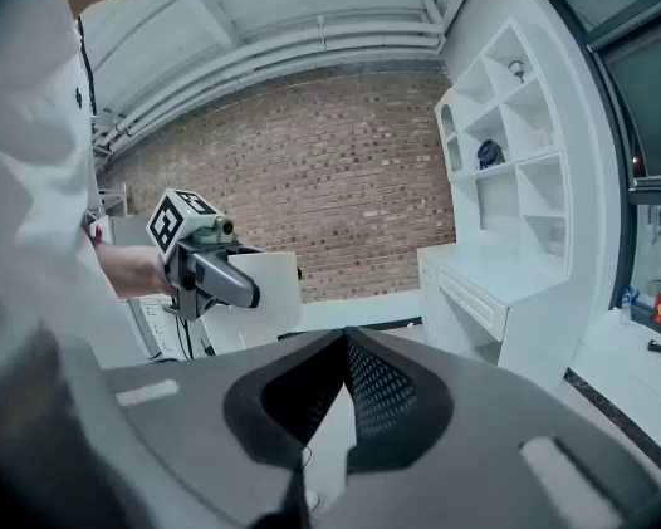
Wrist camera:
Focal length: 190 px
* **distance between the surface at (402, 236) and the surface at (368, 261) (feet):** 1.2
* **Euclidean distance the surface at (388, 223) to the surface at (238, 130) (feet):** 5.6
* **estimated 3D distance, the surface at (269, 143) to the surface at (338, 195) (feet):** 2.7
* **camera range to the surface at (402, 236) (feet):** 5.2
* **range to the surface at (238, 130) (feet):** 4.9
